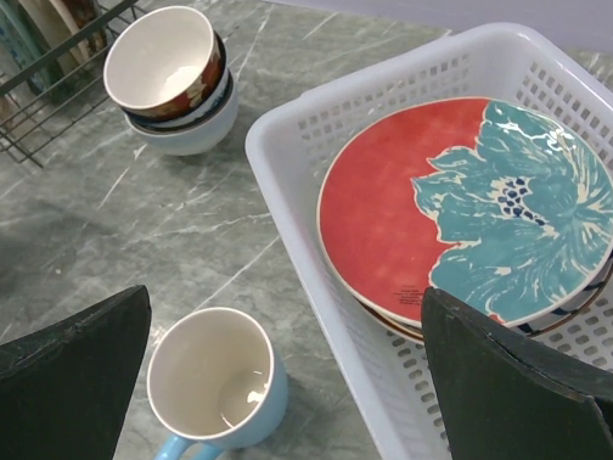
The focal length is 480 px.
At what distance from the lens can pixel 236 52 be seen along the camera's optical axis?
2.016ft

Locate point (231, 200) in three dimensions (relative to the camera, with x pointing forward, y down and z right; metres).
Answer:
(0.492, -0.030, -0.077)

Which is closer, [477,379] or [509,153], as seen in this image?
[477,379]

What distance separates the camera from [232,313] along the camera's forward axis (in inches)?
12.27

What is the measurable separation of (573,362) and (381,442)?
0.19 m

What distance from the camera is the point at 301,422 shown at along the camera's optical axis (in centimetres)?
36.7

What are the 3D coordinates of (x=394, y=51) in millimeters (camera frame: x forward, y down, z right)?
(571, -211, 104)

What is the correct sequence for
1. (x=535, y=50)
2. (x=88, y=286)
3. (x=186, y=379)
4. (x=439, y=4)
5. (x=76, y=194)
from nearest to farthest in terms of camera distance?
(x=186, y=379) < (x=535, y=50) < (x=88, y=286) < (x=76, y=194) < (x=439, y=4)

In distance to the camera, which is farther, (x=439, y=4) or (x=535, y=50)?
(x=439, y=4)

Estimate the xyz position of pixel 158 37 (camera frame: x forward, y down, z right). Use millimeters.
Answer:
(472, -190, -146)

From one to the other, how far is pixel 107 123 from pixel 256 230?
0.26 metres

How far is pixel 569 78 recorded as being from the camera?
37.3 centimetres

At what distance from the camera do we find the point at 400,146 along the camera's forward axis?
41.6 centimetres

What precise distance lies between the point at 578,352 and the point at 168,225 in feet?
1.25

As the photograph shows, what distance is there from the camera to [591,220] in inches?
12.95

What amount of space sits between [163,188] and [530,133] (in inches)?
14.14

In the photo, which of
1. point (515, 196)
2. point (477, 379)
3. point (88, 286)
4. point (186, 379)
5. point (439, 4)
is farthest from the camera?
point (439, 4)

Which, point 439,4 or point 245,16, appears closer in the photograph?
point 439,4

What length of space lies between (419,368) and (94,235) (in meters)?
0.35

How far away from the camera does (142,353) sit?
0.469 ft

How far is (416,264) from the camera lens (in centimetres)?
35.4

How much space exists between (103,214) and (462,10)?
1.533 feet

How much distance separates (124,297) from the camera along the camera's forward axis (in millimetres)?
130
